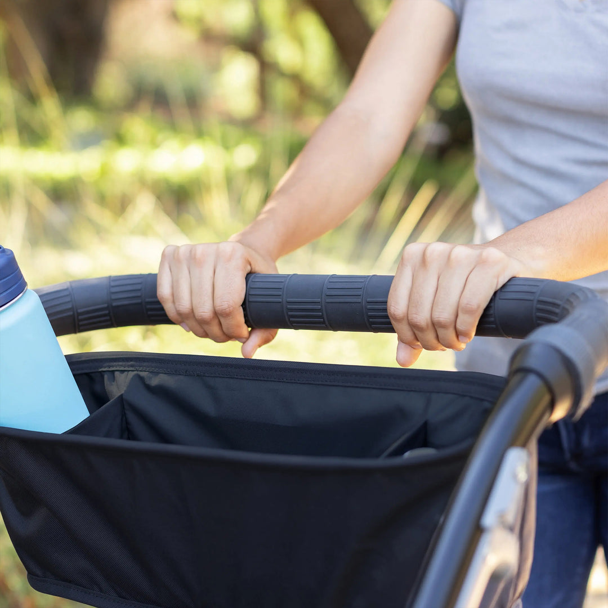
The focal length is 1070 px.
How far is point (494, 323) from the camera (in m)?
0.778
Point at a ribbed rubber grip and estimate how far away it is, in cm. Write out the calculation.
Pixel: (299, 304)
Endpoints: (44, 304), (593, 295)
Span in the image = sqrt((593 - 44)**2 + (304 - 295)**2) = 549 px
Physical span ~ 44.0 cm
Distance = focal length * physical span / span in the image = 1070 * 44.0 / 549 = 85.8 cm
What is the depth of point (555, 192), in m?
0.979
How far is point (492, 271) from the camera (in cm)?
75.8
